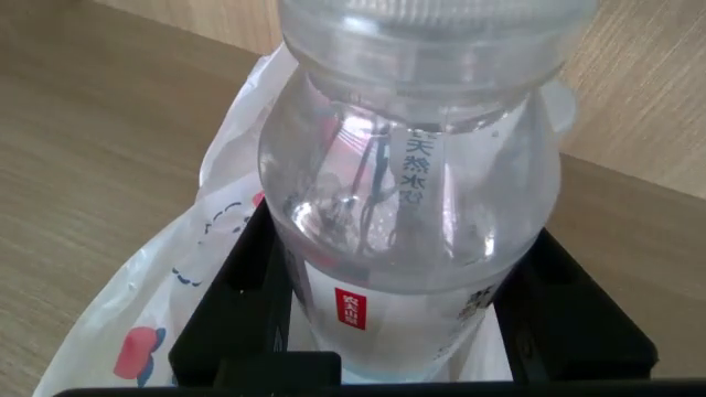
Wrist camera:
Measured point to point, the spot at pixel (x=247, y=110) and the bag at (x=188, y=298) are 119 mm apart.
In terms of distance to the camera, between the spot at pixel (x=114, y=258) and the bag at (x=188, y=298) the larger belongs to the spot at pixel (x=114, y=258).
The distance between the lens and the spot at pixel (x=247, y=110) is 223 mm.
